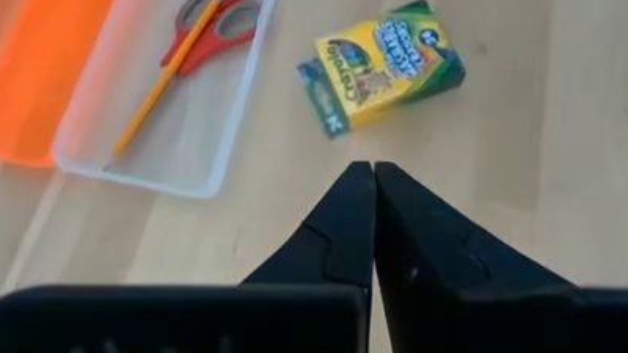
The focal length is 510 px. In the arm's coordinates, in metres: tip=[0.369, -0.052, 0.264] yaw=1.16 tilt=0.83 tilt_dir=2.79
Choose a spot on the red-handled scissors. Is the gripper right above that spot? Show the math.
Red-handled scissors: at (219, 22)
Where the gripper would land: (366, 312)
Offset right in the picture ≈ -0.119 m
Offset up in the picture ≈ 0.235 m
Picture right, in the arm's axes = (cos(yaw), sin(yaw)) = (cos(1.16), sin(1.16)) = (0.399, 0.917)
Picture up, in the arm's axes = (-sin(yaw), cos(yaw)) = (-0.917, 0.399)
Move = offset right × picture right + offset up × picture up = -0.119 × (0.399, 0.917) + 0.235 × (-0.917, 0.399) = (-0.263, -0.015) m
Target = tip + move = (0.369, -0.052) + (-0.263, -0.015) = (0.106, -0.067) m
Distance to move = √((-0.263)² + (-0.015)²) = 0.263 m
Lined up (within 0.02 m)? 0.263 ≥ 0.02, so no
